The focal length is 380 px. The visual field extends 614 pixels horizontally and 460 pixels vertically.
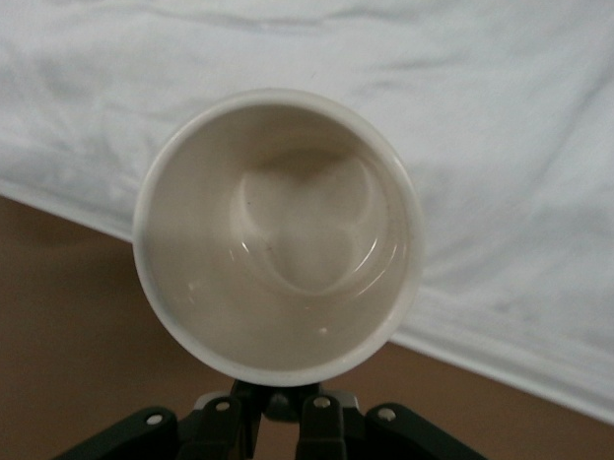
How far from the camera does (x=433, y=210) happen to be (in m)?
0.296

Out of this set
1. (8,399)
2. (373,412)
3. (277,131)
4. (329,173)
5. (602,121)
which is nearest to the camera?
(373,412)

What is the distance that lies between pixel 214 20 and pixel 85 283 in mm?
245

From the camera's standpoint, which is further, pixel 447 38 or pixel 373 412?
pixel 447 38

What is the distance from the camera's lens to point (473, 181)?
291 mm

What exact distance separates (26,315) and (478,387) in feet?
1.288

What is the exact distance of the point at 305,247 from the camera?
187 millimetres

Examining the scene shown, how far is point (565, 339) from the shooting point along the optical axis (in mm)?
293

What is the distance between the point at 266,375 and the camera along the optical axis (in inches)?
4.94

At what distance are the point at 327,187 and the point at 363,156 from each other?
0.028 m

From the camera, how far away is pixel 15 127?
0.324 meters

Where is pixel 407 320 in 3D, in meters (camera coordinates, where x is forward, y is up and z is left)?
(0.303, -0.072, -0.080)

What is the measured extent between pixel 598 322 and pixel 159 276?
1.057 feet

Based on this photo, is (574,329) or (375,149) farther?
(574,329)

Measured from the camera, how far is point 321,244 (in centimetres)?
18.6

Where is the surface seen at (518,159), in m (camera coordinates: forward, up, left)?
(0.286, 0.053, -0.160)

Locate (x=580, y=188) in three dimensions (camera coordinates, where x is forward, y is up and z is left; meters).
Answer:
(0.282, 0.031, -0.204)

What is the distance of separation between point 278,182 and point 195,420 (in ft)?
0.351

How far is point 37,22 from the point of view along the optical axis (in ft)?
1.034

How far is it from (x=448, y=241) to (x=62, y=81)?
0.344m

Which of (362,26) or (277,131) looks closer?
(277,131)

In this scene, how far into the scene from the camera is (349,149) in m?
0.165

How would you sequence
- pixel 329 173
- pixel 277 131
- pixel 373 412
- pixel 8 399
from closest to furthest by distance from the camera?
pixel 373 412 → pixel 277 131 → pixel 329 173 → pixel 8 399
